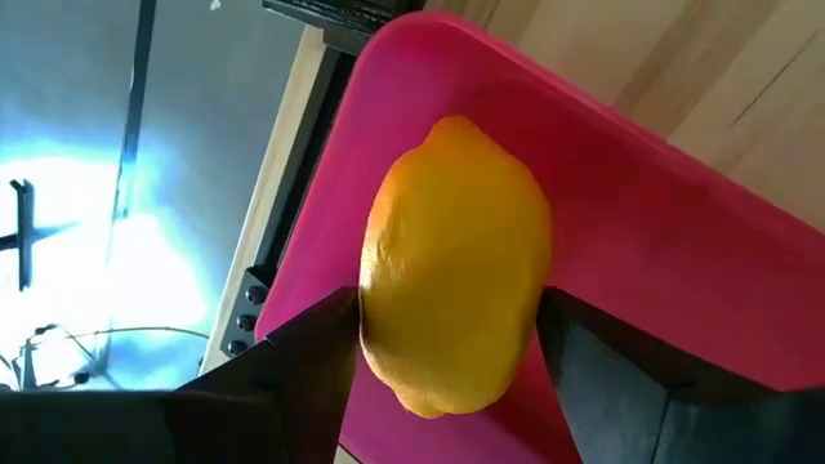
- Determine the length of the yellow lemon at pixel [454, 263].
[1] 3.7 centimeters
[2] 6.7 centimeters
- 2
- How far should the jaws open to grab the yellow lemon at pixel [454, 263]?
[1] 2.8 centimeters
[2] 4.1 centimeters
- 2
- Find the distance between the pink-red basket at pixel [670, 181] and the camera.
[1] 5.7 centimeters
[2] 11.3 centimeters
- 2
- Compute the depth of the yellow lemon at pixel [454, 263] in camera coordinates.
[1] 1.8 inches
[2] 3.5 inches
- 2
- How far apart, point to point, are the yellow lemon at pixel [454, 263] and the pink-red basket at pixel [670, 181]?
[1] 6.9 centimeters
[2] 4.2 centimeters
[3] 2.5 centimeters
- 1
